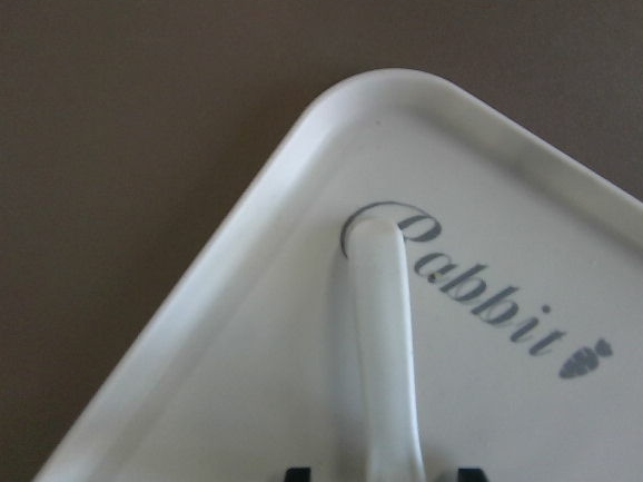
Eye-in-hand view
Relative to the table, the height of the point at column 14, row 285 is 0 centimeters.
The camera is 17 centimeters above the table.
